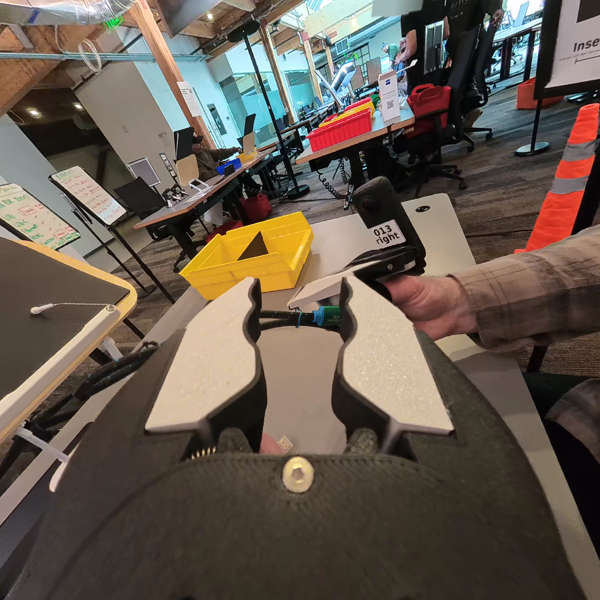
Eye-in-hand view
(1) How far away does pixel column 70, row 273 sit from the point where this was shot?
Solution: That's 0.424 meters.
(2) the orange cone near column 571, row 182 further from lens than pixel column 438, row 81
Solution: nope
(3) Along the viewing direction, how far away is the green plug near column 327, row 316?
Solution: 0.216 meters, roughly.
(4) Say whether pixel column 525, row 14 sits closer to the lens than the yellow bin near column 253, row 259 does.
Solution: nope
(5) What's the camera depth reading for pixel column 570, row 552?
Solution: Roughly 0.185 meters from the viewpoint.
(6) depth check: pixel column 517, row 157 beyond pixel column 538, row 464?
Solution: yep
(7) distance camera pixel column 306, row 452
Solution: I'd estimate 0.303 meters.
